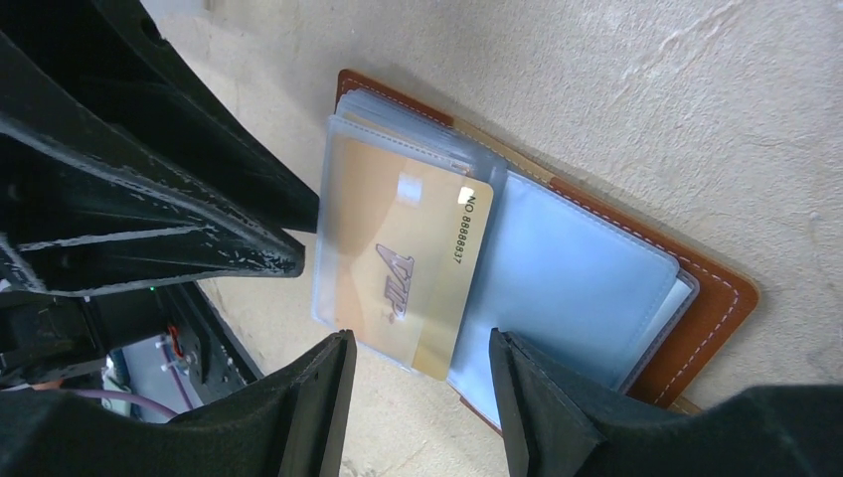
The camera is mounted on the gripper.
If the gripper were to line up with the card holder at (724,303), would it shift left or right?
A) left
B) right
B
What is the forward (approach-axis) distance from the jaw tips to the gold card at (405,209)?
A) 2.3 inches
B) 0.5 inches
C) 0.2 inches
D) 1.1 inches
D
